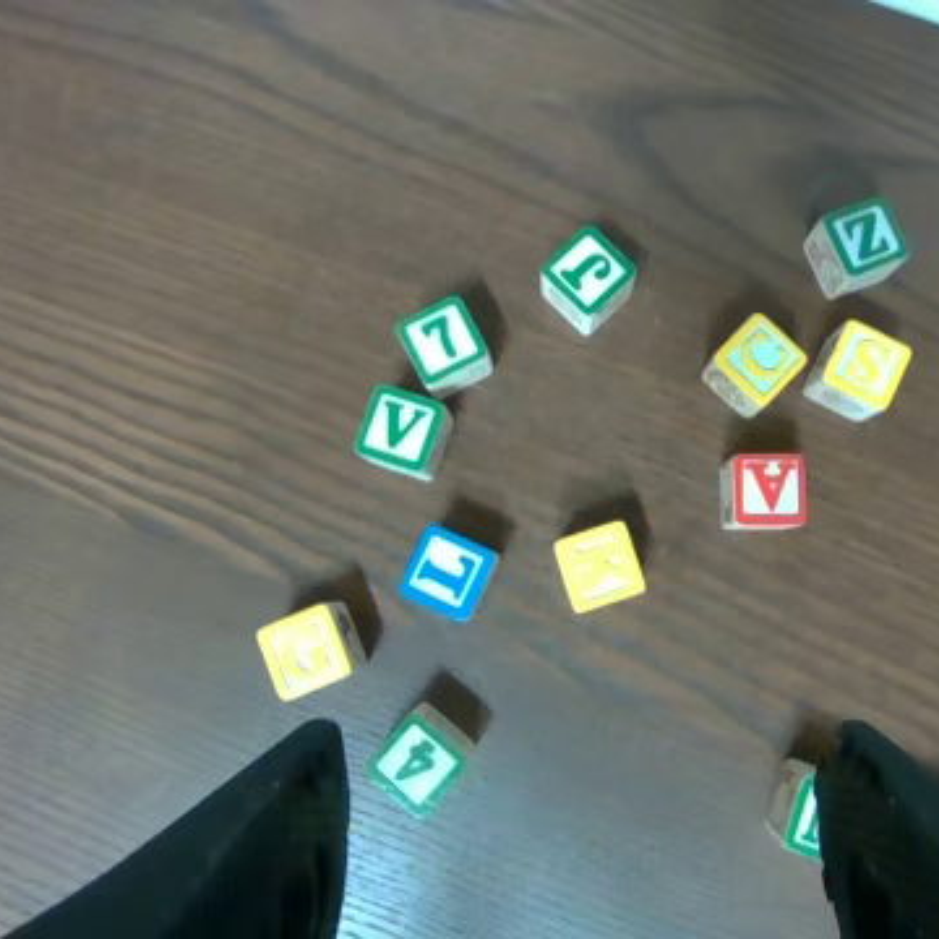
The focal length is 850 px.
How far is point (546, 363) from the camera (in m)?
0.381
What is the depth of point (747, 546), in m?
0.372
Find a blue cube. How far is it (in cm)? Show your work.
Location: (452, 564)
Opposite edges: (433, 608), (464, 539)
Span in the image = √((464 − 433)² + (608 − 539)²) = 76 px
Actual span ≈ 3.0 cm
Distance from the camera = focal length × actual span ÷ span in the image = 850 × 3.0 ÷ 76 = 33.6 cm
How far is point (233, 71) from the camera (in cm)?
39.8
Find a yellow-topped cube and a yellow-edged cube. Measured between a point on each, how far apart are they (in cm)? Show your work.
Yellow-topped cube: at (598, 556), depth ≈ 34.0 cm
Yellow-edged cube: at (314, 650), depth ≈ 33.3 cm
Gap in the image plane ≈ 11.8 cm
Depth gap = 34.0 − 33.3 = 0.7 cm
Straight-line distance = √(gap in the image plane² + depth gap²) = √(11.8² + 0.7²) = 11.8 cm
